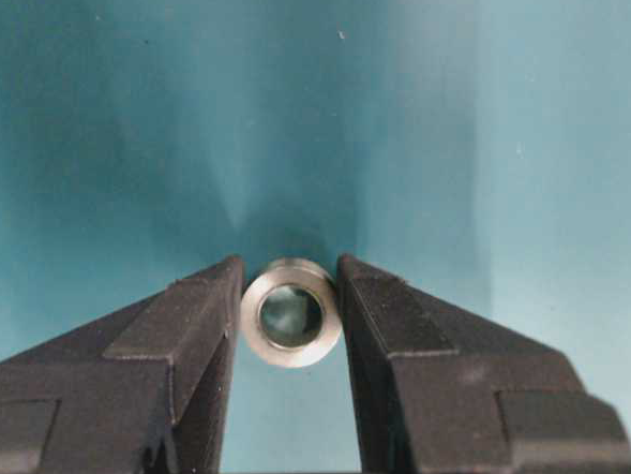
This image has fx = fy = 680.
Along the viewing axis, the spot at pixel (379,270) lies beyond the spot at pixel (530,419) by 0.065 m.
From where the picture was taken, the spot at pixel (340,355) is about 0.166 m away.
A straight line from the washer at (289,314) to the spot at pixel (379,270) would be 0.025 m long.
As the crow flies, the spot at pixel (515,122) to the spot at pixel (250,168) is 0.062 m.
